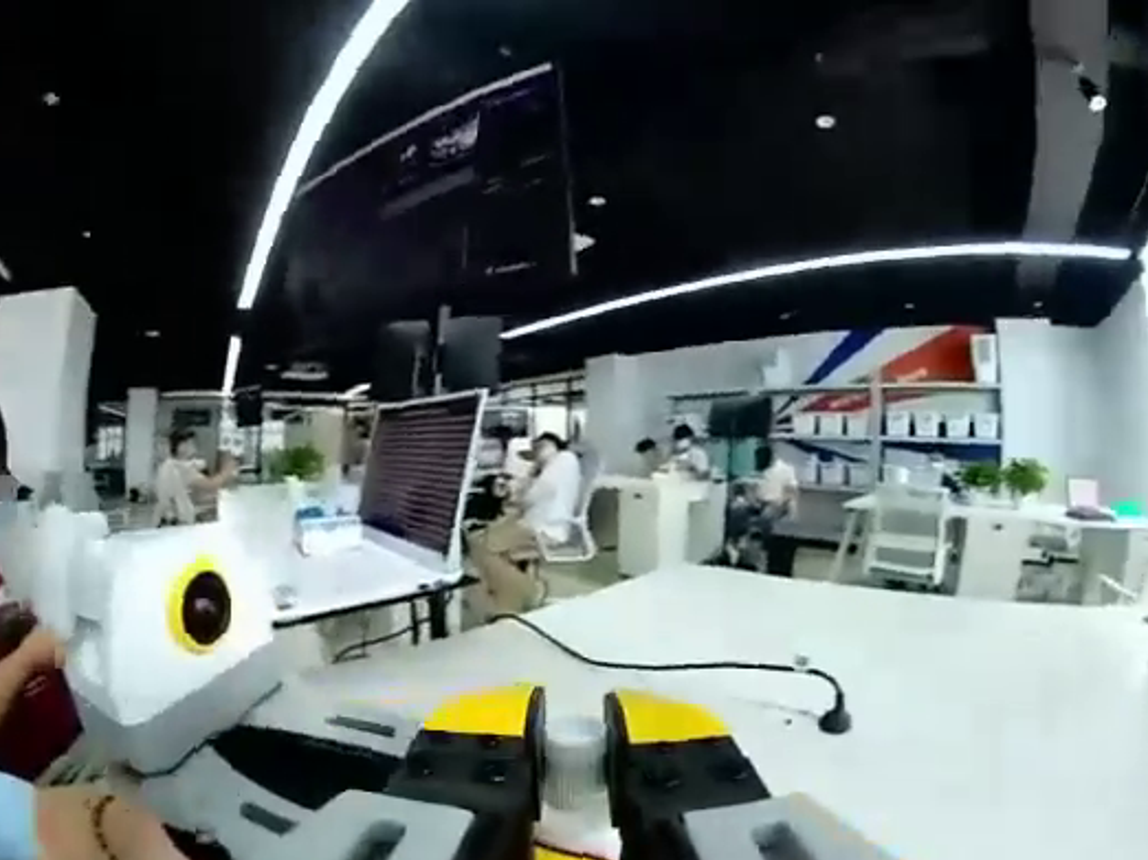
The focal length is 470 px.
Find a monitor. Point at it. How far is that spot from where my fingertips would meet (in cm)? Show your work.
Where the fingertips would meet: pixel (606, 679), depth ≈ 12.8 cm
Monitor: pixel (423, 438), depth ≈ 68.8 cm
Forward = object depth - fingertip depth = 68.8 - 12.8 = 56.0 cm
Right of the fingertips ≈ -23.2 cm
Down from the fingertips ≈ -13.4 cm
Straight-line distance = √(forward² + right² + down²) = √(56.0² + (-23.2)² + (-13.4)²) = 62.1 cm
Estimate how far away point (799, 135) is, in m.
1.881
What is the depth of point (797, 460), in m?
4.788
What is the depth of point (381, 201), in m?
0.608
